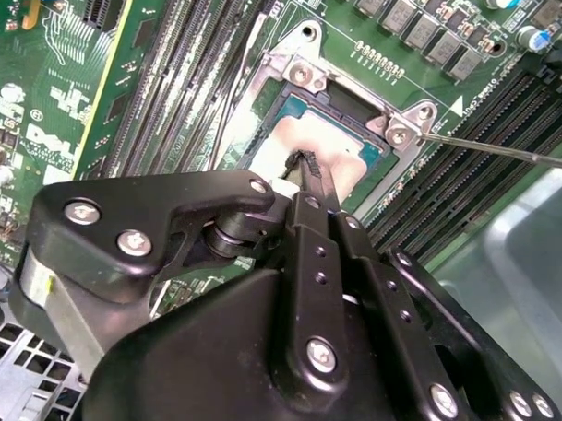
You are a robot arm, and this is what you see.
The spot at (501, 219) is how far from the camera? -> 171 millimetres
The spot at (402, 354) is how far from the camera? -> 75 millimetres
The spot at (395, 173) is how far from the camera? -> 162 millimetres
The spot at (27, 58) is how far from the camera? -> 143 millimetres
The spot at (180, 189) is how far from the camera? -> 96 millimetres
